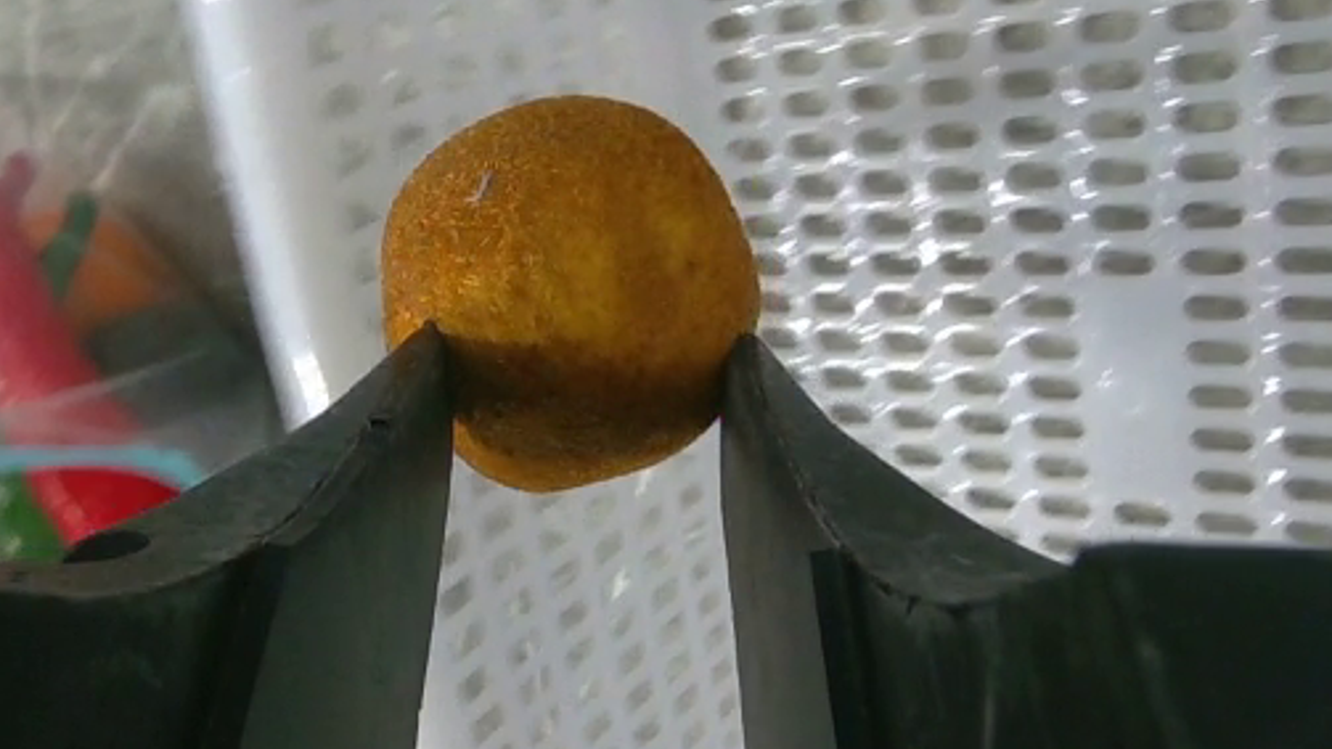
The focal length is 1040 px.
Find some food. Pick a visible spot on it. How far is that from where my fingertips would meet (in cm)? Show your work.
Where the fingertips would meet: pixel (587, 356), depth ~ 14.9 cm
Food: pixel (570, 244), depth ~ 13.4 cm
Ahead = object depth - fingertip depth = 13.4 - 14.9 = -1.5 cm
Right of the fingertips ~ -0.2 cm
Down from the fingertips ~ -1.6 cm
Straight-line distance = sqrt(ahead**2 + right**2 + down**2) = sqrt((-1.5)**2 + (-0.2)**2 + (-1.6)**2) = 2.2 cm
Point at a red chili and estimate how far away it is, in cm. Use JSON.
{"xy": [30, 353], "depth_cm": 30.0}
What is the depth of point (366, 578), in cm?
8.9
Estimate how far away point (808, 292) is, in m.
0.249
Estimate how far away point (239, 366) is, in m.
0.366
